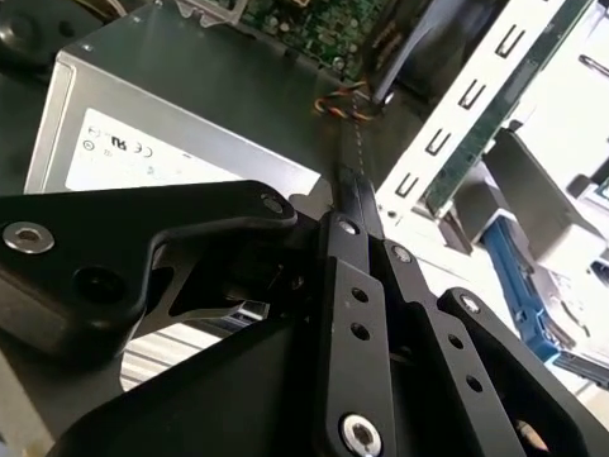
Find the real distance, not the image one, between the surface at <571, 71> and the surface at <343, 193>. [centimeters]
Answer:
about 27.7 centimeters
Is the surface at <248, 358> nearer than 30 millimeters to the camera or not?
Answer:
no
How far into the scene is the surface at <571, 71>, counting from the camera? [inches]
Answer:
about 13.1 inches
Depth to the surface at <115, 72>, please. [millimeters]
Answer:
about 203 millimeters
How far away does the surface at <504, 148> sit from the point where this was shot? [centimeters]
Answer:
about 35.0 centimeters
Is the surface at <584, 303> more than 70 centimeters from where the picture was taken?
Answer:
no
